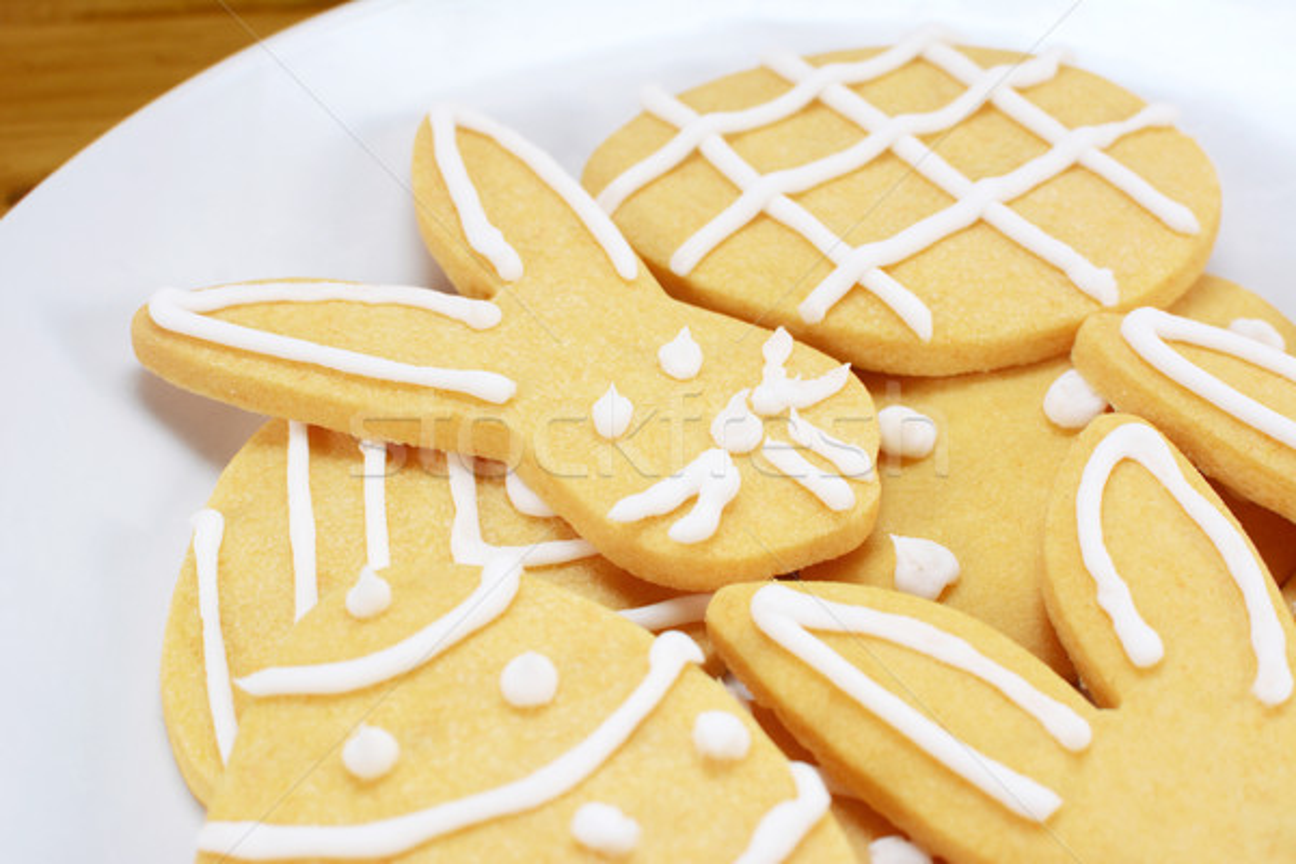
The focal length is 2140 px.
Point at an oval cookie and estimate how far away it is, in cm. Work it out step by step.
Position in the image: (912, 199)
Edge pixels: (588, 186), (1219, 212)
Size in the image = sqrt((1219 - 588)^2 + (212 - 186)^2) = 632 px
Real size ≈ 8.1 cm
Depth = focal length * real size / size in the image = 2140 * 8.1 / 632 = 27.4 cm
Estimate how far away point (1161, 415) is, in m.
0.246
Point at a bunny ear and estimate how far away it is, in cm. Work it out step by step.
Position in the image: (510, 212)
Edge pixels: (415, 147), (655, 286)
Size in the image = sqrt((655 - 415)^2 + (286 - 147)^2) = 277 px
Real size ≈ 3.5 cm
Depth = focal length * real size / size in the image = 2140 * 3.5 / 277 = 27.0 cm
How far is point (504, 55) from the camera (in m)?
0.306
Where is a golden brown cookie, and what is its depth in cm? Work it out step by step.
Position in the image: (556, 376)
Edge pixels: (160, 292), (873, 487)
Size in the image = sqrt((873 - 160)^2 + (487 - 292)^2) = 739 px
Real size ≈ 8.6 cm
Depth = focal length * real size / size in the image = 2140 * 8.6 / 739 = 24.9 cm
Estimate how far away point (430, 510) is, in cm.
24.8
